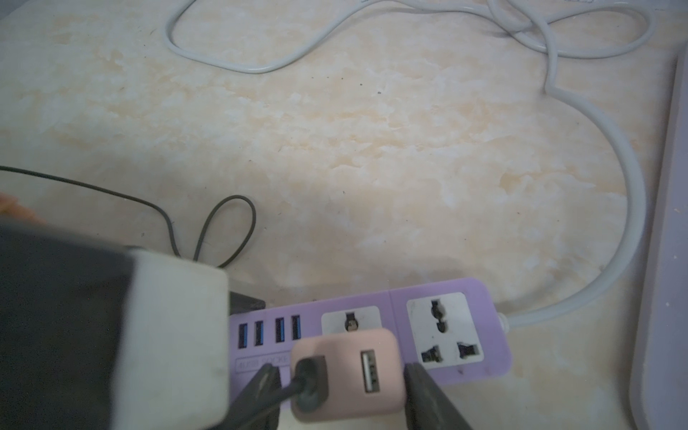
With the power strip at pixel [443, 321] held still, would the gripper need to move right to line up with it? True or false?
True
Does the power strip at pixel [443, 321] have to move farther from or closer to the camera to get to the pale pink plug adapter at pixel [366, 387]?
closer
